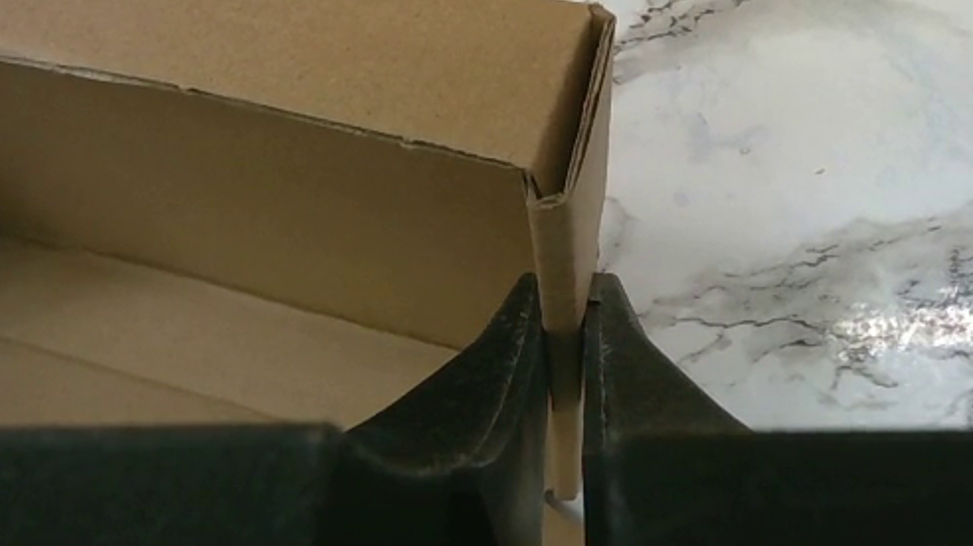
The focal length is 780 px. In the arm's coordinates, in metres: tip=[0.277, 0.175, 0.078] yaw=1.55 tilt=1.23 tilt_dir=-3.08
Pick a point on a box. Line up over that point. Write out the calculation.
Box: pixel (265, 175)
Where the gripper would land: (639, 347)
Gap right in the image ≈ -0.069 m
Gap up in the image ≈ 0.030 m
Image right, in the arm's axes = (cos(yaw), sin(yaw)) = (cos(1.55), sin(1.55)) = (0.021, 1.000)
Image up, in the arm's axes = (-sin(yaw), cos(yaw)) = (-1.000, 0.021)
Move = gap right * image right + gap up * image up = -0.069 * (0.021, 1.000) + 0.030 * (-1.000, 0.021) = (-0.031, -0.068) m
New position = tip + move = (0.277, 0.175) + (-0.031, -0.068) = (0.246, 0.107) m
Length of the move = sqrt((-0.031)^2 + (-0.068)^2) = 0.075 m
Lined up before moving (within 0.02 m)? 0.075 >= 0.02, so no
